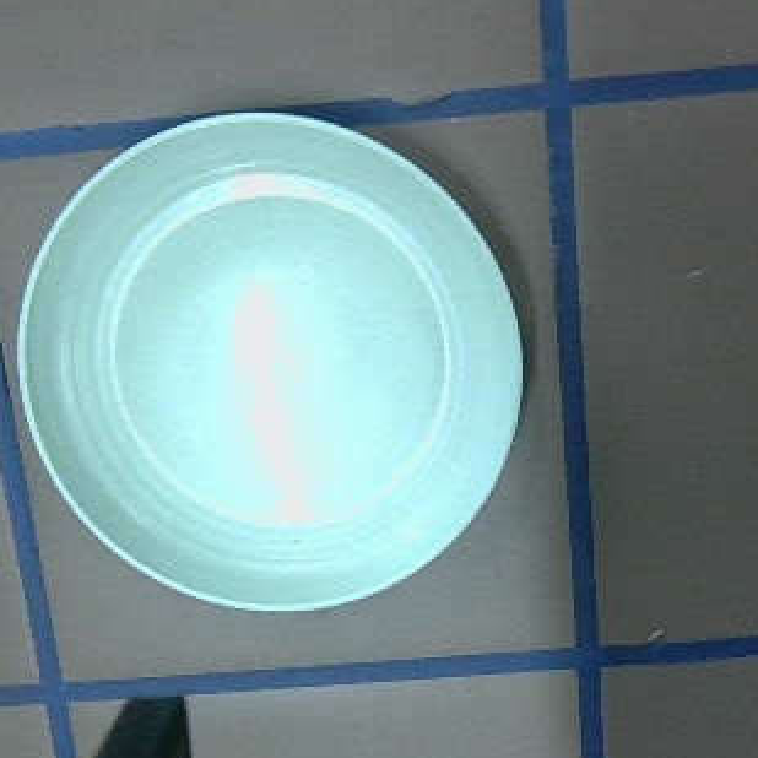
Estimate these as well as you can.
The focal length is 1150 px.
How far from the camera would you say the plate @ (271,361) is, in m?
About 0.463 metres

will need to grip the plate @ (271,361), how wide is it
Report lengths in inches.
About 7.8 inches

